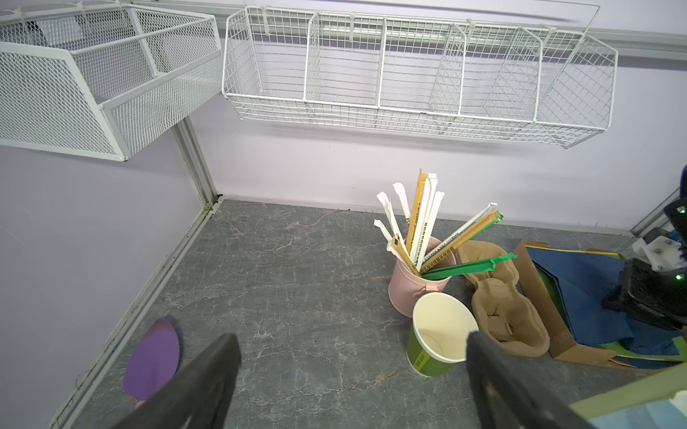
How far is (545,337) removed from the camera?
0.380 m

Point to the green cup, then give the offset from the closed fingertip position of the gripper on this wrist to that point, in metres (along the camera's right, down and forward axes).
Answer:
[439, 331], offset (0.151, 0.133, 0.302)

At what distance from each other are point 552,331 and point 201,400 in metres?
0.534

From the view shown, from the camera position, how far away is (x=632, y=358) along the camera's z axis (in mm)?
376

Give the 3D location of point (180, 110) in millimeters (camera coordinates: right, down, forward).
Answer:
(-236, -134, 340)

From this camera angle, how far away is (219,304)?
1.471 ft

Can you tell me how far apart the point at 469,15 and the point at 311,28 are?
26.9 cm

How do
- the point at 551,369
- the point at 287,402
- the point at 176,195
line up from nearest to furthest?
the point at 287,402
the point at 551,369
the point at 176,195

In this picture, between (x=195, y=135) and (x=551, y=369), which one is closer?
(x=551, y=369)

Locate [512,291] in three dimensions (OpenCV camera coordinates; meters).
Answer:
(0.300, 0.137, 0.440)

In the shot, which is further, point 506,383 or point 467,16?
point 467,16

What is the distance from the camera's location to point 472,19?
412mm

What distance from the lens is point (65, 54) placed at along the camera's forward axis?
206 mm

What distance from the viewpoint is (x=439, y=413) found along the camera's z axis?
349 mm

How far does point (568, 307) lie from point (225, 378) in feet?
1.794

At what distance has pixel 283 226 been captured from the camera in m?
0.596

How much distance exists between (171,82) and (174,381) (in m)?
0.371

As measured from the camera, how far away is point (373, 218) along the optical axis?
0.630 metres
